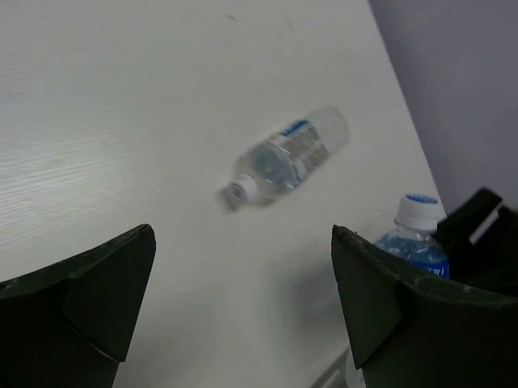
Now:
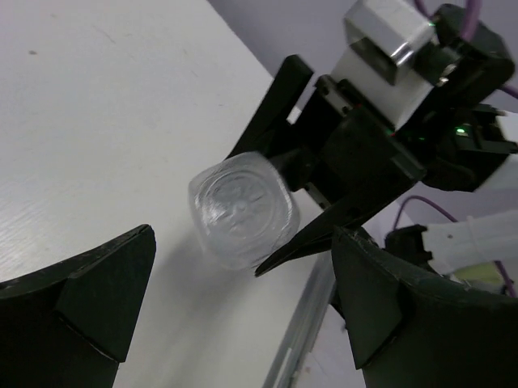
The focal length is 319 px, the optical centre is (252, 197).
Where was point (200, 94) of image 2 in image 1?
[341, 100]
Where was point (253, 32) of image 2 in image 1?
[403, 63]
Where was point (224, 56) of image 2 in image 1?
[372, 74]
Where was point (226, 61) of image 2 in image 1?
[372, 79]
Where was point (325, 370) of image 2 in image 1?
out of view
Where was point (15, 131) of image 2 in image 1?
[196, 73]
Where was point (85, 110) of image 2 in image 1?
[250, 77]
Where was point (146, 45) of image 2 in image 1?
[313, 41]
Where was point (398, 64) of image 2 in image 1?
out of view
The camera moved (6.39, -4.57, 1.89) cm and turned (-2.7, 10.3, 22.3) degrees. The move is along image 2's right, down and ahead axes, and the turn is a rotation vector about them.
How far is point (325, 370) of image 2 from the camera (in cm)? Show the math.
In image 1: out of view, so can't triangulate
Depth ≈ 45.6 cm
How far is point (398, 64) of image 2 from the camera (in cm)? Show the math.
In image 1: out of view, so can't triangulate
Depth ≈ 16.3 cm
